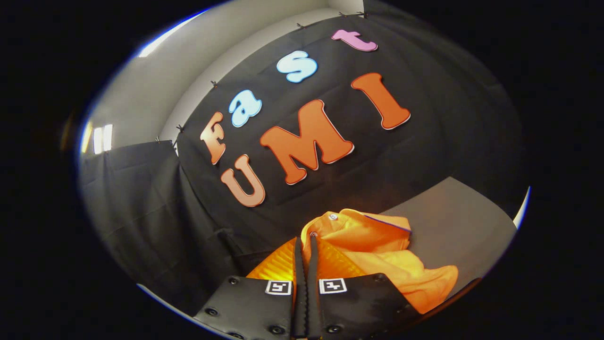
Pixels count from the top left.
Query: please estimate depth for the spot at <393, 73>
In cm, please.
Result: Approx. 52.0 cm.
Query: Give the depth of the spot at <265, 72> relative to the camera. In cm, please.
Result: Approx. 75.5 cm.
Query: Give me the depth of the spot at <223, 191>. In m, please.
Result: Approx. 1.009 m.
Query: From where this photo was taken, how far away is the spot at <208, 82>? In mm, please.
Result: Approx. 982 mm.
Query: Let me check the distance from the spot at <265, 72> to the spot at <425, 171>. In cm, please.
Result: Approx. 111.5 cm.
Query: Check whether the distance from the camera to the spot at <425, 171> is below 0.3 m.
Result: No.
